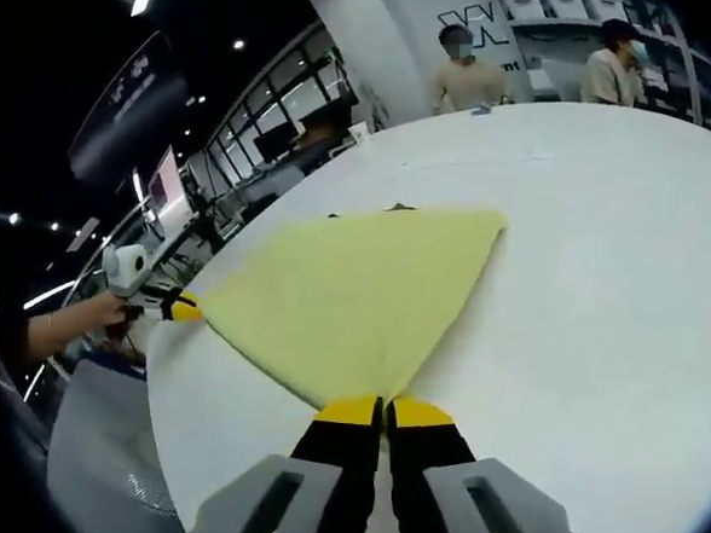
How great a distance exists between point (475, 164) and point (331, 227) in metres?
0.233

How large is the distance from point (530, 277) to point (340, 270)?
0.168m

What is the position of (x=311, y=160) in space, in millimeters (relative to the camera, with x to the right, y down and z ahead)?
(-413, -970, 2167)

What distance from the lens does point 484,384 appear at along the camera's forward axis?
0.373ft

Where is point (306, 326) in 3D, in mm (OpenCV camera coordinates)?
(-41, 50, 205)

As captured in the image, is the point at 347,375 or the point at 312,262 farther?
the point at 312,262

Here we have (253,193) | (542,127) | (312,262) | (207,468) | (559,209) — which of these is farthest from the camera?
(253,193)

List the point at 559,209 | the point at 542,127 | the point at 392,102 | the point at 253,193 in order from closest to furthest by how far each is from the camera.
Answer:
the point at 559,209 → the point at 542,127 → the point at 392,102 → the point at 253,193

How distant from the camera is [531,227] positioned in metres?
0.183

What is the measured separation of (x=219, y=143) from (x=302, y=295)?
672.5cm

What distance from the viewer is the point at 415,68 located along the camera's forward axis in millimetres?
1810

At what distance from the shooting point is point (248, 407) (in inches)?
6.91

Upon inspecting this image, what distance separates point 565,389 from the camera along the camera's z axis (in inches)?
3.34

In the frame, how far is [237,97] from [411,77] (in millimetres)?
3947

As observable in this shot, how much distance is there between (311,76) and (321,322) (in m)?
4.278

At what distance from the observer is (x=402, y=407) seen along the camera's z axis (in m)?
0.091

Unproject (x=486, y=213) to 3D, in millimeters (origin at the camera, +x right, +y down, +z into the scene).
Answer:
(127, -54, 223)

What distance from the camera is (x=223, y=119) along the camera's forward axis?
14.841 feet

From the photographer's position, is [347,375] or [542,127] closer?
[347,375]

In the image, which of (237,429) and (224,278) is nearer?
(237,429)

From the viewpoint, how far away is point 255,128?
4.433m

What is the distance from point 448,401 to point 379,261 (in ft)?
0.449

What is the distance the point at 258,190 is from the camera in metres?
2.660
